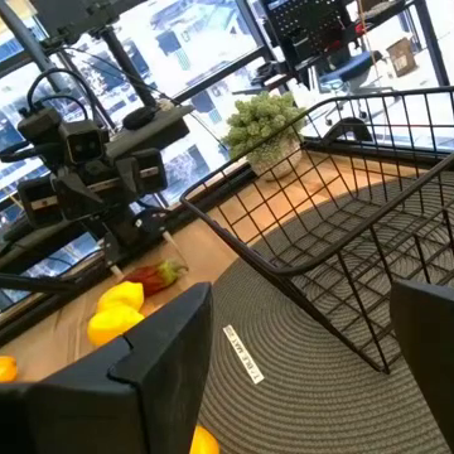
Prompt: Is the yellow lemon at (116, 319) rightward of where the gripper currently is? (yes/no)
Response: no

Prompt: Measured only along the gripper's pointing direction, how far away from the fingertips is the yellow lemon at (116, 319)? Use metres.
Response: 0.321

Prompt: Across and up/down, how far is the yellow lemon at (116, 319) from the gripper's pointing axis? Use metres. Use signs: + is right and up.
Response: (-0.188, -0.218)

